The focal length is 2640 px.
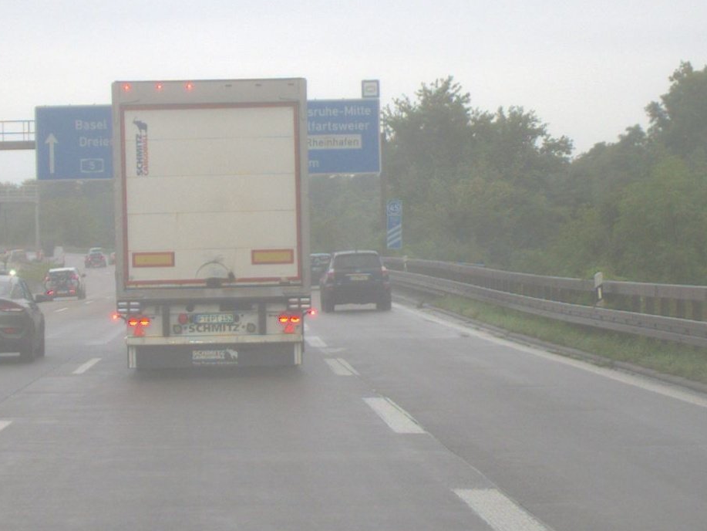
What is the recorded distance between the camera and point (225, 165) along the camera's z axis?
34171 millimetres

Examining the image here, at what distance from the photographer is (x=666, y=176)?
218 ft

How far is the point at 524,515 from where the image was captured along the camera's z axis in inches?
630

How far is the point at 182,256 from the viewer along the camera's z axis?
34.2 metres

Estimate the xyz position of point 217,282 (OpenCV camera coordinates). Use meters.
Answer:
(-1.76, 0.23, 34.19)

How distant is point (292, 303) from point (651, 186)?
143 feet

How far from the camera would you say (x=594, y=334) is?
43.4 meters

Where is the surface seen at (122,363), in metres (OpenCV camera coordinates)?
(-2.98, 1.26, 34.11)

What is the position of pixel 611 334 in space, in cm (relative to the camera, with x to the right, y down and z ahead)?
(415, 110, 4274)

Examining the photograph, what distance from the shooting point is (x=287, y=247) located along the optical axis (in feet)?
112

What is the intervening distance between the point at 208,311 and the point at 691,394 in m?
7.30

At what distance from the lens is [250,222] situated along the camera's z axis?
34209mm

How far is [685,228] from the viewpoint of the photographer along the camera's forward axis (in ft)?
213

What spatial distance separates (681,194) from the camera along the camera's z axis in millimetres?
65316
